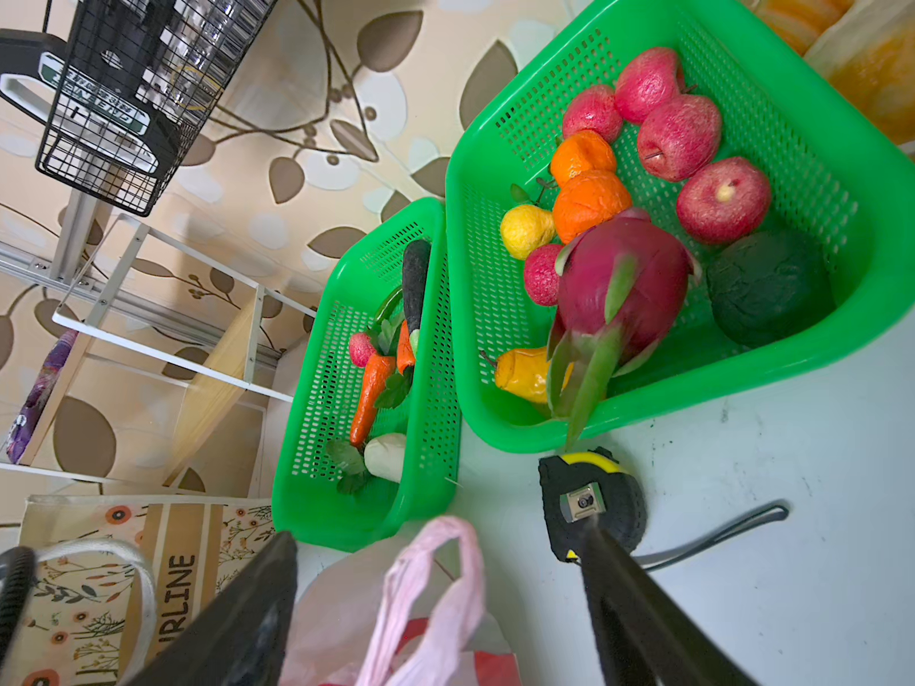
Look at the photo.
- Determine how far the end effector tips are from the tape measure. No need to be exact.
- 21 centimeters
